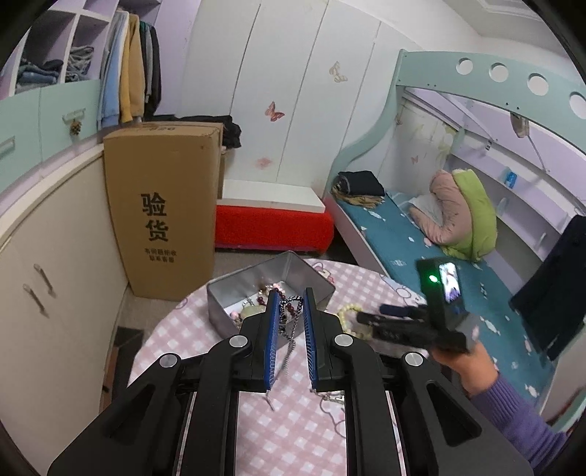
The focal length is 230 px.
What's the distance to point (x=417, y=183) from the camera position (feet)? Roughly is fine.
6 feet.

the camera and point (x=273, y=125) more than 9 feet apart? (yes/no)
No.

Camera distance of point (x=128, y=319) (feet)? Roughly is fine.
3 feet.

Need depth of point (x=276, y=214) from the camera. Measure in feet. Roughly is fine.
4 feet.

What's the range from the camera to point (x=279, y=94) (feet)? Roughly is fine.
4 feet.

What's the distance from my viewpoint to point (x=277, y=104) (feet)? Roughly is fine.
4 feet.

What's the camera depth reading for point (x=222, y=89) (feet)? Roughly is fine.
4 feet.

